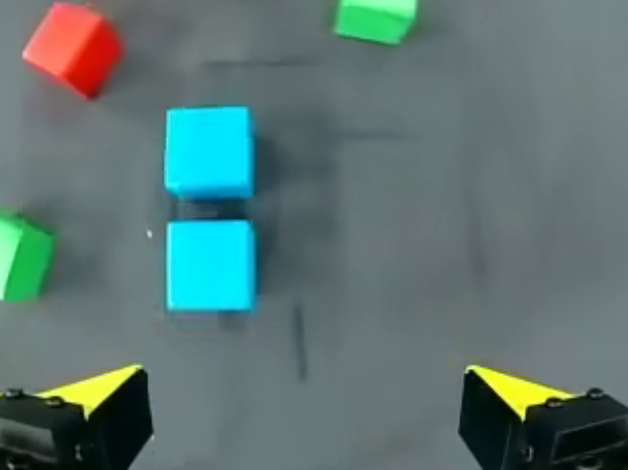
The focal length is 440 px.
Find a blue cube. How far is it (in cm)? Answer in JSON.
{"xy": [210, 255], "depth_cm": 14.5}
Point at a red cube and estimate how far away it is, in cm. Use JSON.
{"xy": [72, 46], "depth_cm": 14.8}
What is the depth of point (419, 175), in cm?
18.5
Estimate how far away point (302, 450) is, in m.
0.169
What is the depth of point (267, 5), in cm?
18.6
